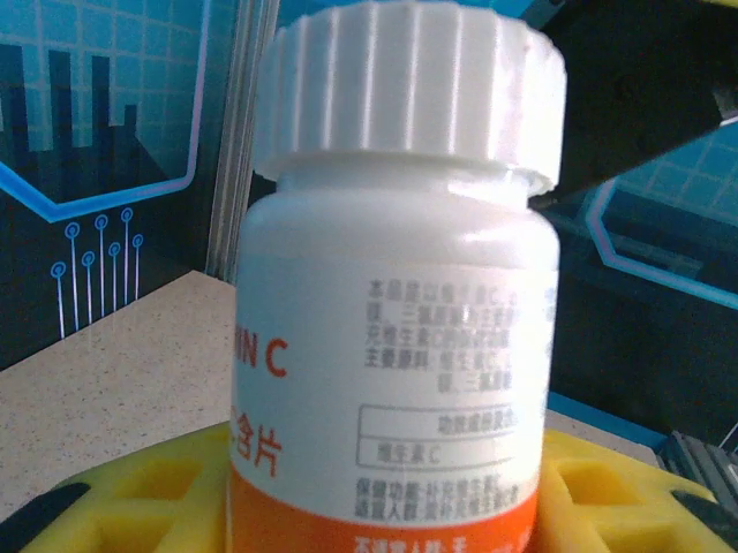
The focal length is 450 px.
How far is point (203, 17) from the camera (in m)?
0.53
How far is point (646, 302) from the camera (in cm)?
58.3
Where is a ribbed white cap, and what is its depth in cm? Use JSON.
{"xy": [409, 86], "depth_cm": 4.7}
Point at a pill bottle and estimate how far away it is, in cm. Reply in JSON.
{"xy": [392, 346], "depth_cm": 4.6}
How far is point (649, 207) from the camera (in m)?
0.55
